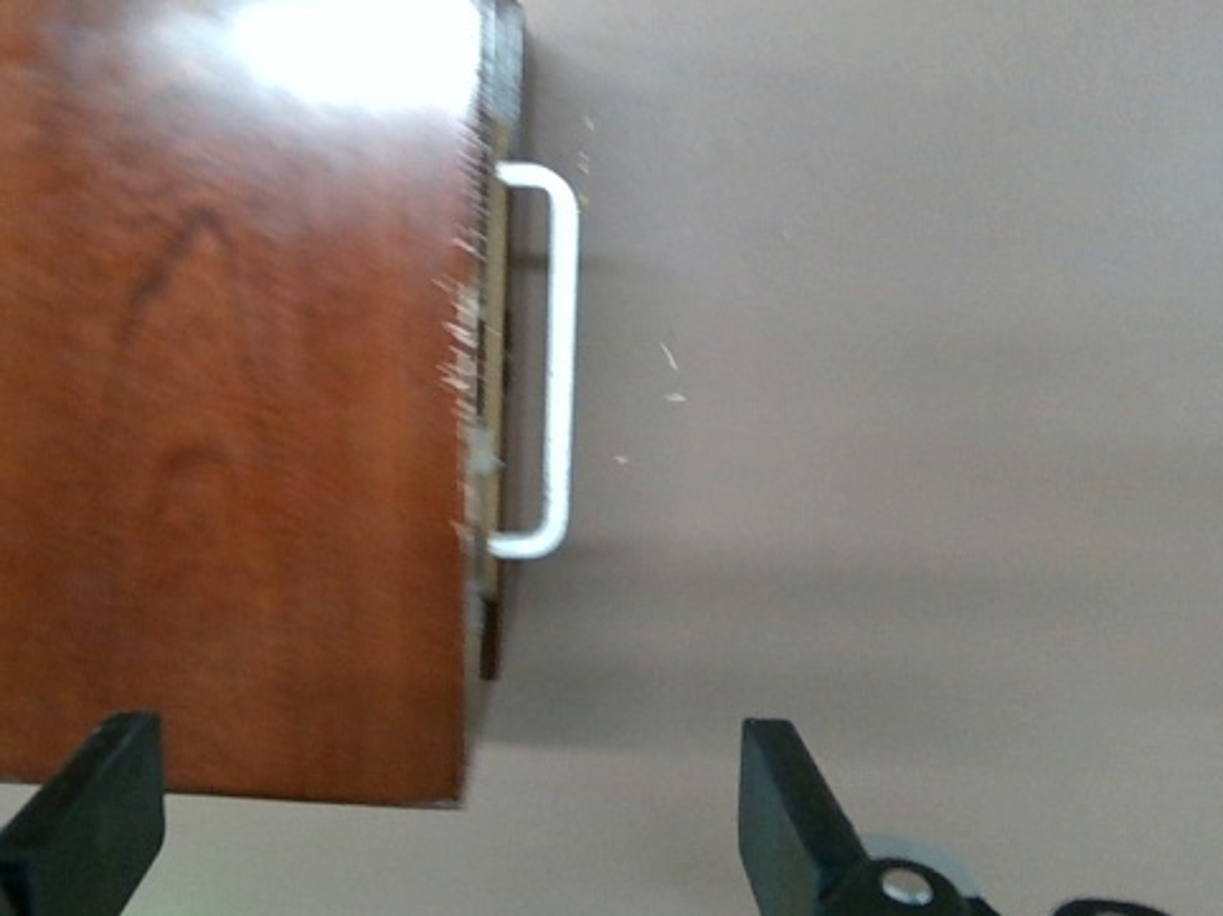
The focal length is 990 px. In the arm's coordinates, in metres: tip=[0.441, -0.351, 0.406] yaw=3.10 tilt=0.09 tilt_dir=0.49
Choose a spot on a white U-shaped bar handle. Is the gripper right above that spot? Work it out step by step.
White U-shaped bar handle: pixel (516, 546)
Spot straight below the gripper: (553, 379)
Offset right in the image ~ -0.011 m
Offset up in the image ~ -0.049 m
Image right, in the arm's axes = (cos(yaw), sin(yaw)) = (cos(3.10), sin(3.10)) = (-0.999, 0.042)
Image up, in the arm's axes = (-sin(yaw), cos(yaw)) = (-0.042, -0.999)
Move = offset right * image right + offset up * image up = -0.011 * (-0.999, 0.042) + (-0.049) * (-0.042, -0.999) = (0.013, 0.048) m
Goal = tip + move = (0.441, -0.351) + (0.013, 0.048) = (0.454, -0.303) m
Distance to move = sqrt(0.013**2 + 0.048**2) = 0.050 m
Lined up (within 0.02 m)? 0.050 >= 0.02, so no
